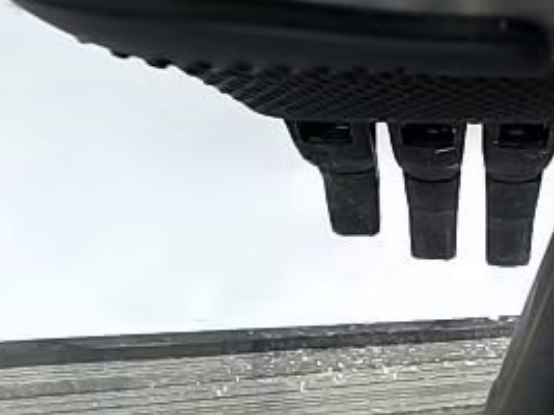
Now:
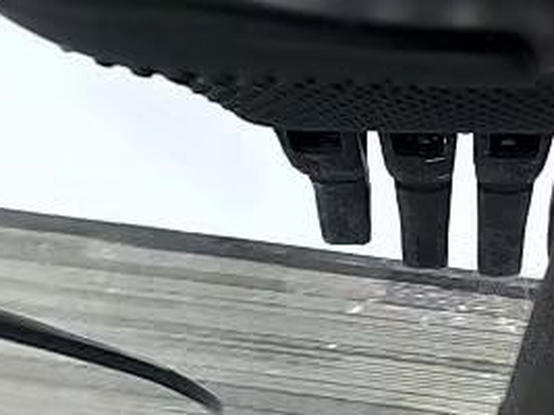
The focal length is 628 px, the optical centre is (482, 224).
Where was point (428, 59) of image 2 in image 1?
on the gripper
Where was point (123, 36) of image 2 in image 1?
on the gripper
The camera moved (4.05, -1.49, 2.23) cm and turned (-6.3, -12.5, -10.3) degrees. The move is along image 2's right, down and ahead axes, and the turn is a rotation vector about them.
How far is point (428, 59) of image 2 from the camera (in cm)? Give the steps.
Match in image 1: it moves with the camera, so can't triangulate
Depth ≈ 6.0 cm
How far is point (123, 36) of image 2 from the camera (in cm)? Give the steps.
Match in image 1: it moves with the camera, so can't triangulate
Depth ≈ 5.9 cm
